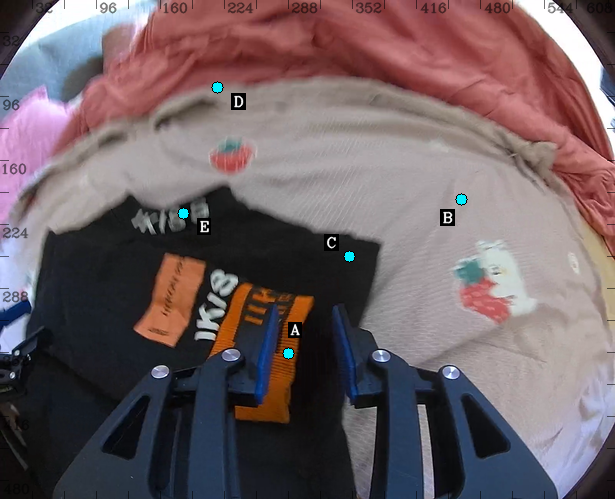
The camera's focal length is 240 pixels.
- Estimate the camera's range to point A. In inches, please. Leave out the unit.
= 4.9
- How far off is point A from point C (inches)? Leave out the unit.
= 3.2
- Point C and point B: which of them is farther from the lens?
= point B
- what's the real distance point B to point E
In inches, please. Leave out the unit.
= 11.2
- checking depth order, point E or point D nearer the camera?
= point E
